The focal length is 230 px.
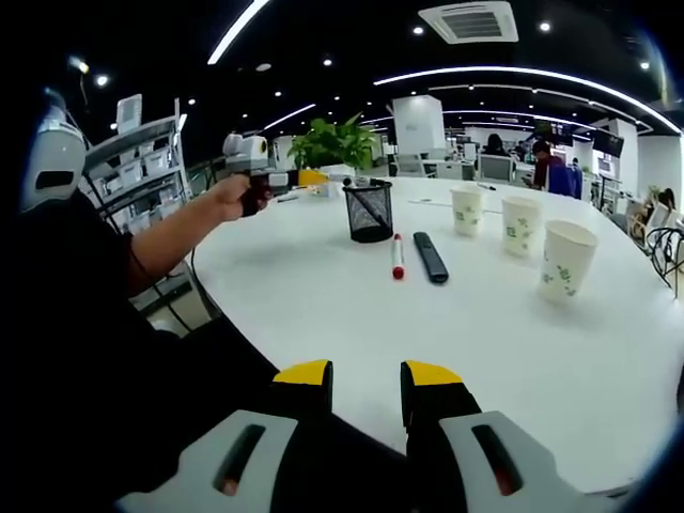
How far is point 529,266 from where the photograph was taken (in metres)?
0.260

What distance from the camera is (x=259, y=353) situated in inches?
7.37

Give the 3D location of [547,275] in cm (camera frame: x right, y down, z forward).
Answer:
(20.5, 1.5, 18.2)

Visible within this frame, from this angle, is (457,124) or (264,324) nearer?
(264,324)

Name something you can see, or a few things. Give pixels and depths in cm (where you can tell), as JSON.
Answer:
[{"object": "black mesh pen holder", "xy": [370, 211]}, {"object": "red-capped whiteboard marker", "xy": [397, 255], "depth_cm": 31.8}, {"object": "potted plant", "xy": [337, 144], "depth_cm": 75.7}, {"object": "round white table", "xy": [321, 310], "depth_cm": 24.0}, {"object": "dark laser pointer", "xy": [431, 258], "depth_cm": 29.3}]

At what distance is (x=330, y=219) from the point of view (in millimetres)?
572

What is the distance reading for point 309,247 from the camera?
1.348 ft

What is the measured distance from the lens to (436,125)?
4.435 m

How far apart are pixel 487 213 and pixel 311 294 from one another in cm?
47.6

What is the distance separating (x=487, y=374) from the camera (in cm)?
13.8

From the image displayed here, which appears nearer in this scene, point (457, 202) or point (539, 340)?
point (539, 340)

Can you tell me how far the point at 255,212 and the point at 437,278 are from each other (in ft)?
1.157

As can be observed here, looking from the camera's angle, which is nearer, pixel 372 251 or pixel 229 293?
pixel 229 293

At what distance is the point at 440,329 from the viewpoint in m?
0.192

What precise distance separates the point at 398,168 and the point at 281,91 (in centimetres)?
310.3

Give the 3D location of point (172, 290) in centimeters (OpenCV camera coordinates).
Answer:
(-209.0, 32.2, 185.8)

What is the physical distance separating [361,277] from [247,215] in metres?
0.265

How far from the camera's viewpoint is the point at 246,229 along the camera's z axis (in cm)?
62.0
